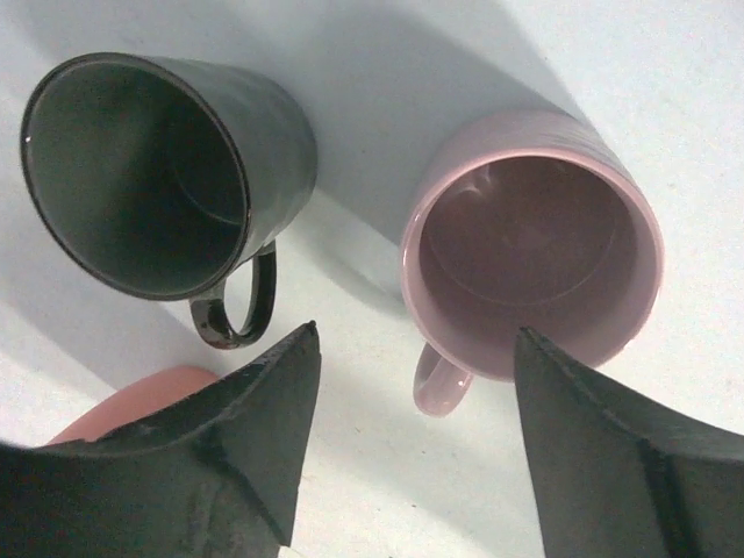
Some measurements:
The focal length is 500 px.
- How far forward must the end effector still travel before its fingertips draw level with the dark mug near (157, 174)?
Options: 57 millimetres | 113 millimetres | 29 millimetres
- 113 millimetres
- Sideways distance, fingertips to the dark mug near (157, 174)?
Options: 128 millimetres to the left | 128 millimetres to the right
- 128 millimetres to the left
